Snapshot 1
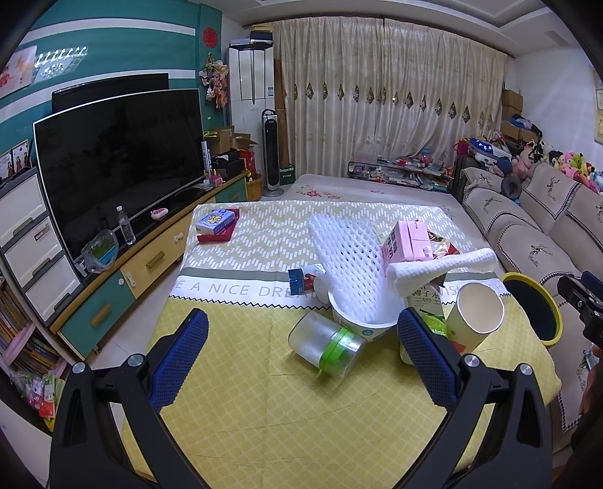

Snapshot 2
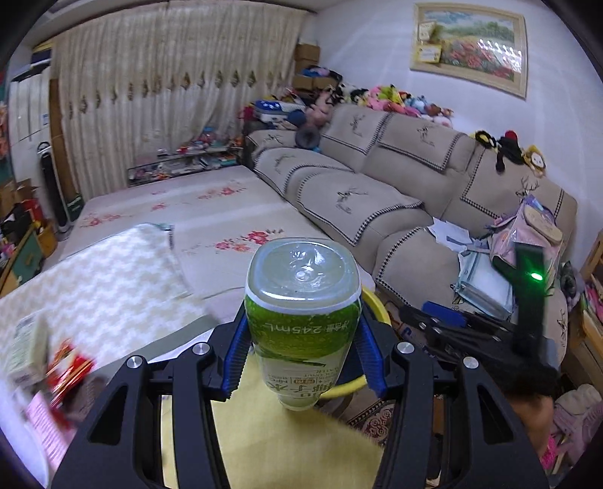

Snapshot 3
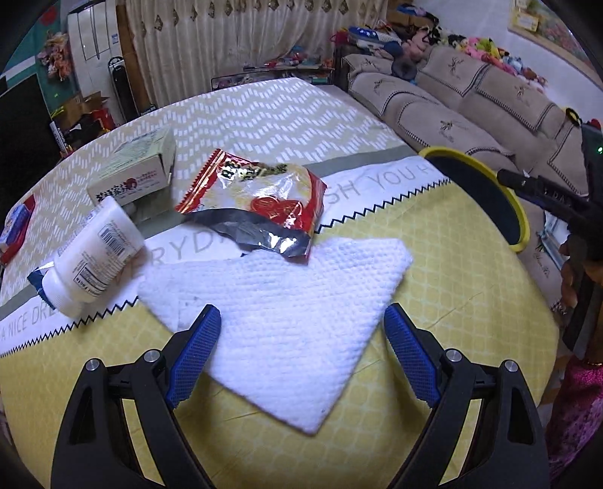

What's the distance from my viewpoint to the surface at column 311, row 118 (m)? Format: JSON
{"estimate_m": 0.26}
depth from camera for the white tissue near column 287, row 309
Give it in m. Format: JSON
{"estimate_m": 0.12}
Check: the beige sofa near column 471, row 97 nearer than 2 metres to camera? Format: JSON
{"estimate": true}
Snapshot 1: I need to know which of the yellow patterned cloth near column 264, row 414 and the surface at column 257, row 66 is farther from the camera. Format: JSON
{"estimate": "surface at column 257, row 66"}
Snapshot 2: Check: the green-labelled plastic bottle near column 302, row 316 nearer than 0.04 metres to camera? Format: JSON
{"estimate": false}
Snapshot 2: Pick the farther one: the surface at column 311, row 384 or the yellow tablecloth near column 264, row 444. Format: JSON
{"estimate": "yellow tablecloth near column 264, row 444"}
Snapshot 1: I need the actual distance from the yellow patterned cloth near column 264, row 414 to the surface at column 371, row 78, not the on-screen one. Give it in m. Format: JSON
{"estimate_m": 3.05}
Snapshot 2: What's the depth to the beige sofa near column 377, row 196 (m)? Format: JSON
{"estimate_m": 1.20}
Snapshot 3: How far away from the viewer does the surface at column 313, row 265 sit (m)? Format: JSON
{"estimate_m": 0.13}
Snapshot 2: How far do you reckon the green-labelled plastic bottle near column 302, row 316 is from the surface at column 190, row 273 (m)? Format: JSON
{"estimate_m": 1.08}
